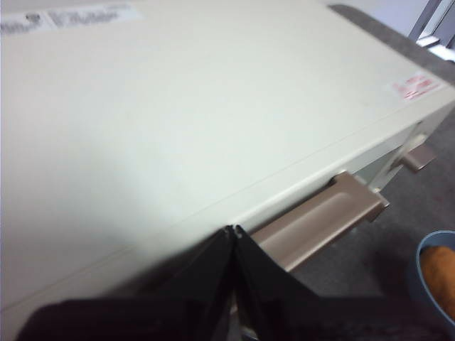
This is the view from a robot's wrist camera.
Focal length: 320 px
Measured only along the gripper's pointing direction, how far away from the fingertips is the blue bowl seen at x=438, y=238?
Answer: 0.215 m
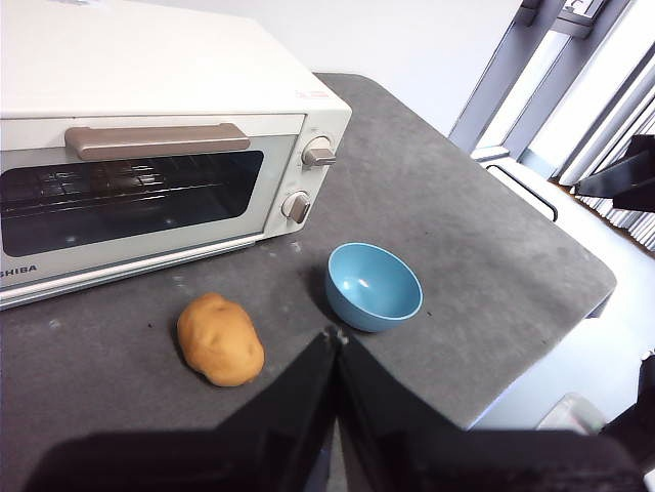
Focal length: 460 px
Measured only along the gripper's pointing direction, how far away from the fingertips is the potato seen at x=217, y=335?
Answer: 0.248 m
